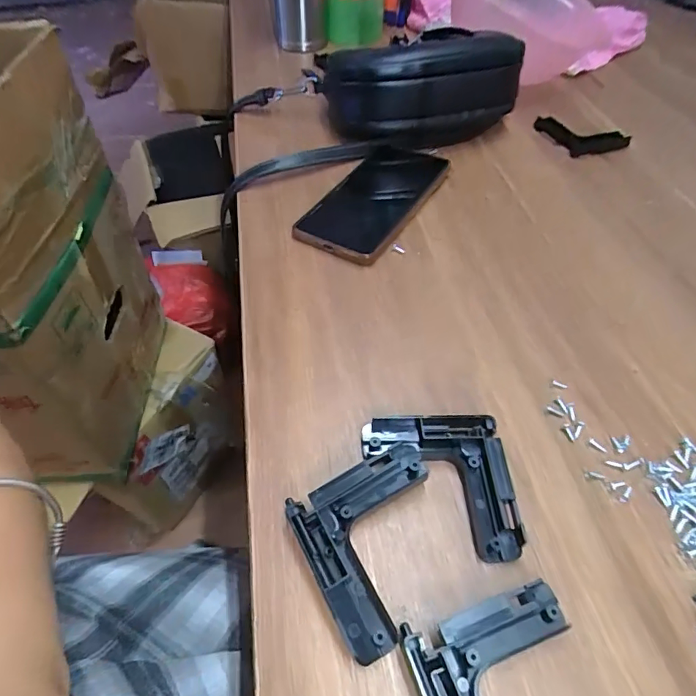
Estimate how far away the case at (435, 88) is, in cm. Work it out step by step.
Edge pixels: (323, 95), (523, 62)
Physical size ≈ 20.9 cm
Apparent size = √((523 − 323)² + (95 − 62)²) = 203 px
Focal length ≈ 460 px
Depth = focal length × physical size ÷ apparent size = 460 × 20.9 ÷ 203 = 47.4 cm
